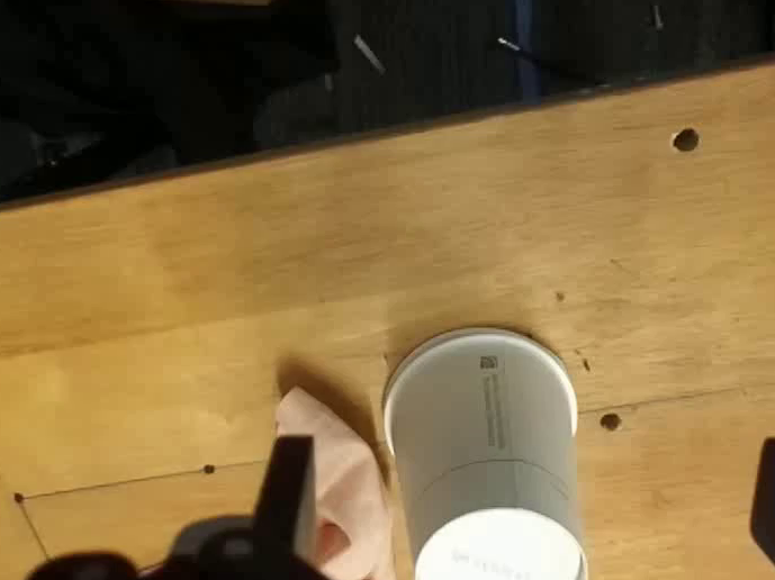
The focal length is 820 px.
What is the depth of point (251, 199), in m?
0.354
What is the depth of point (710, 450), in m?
0.398
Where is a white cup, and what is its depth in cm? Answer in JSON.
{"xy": [481, 407], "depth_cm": 32.3}
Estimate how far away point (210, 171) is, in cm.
35.1
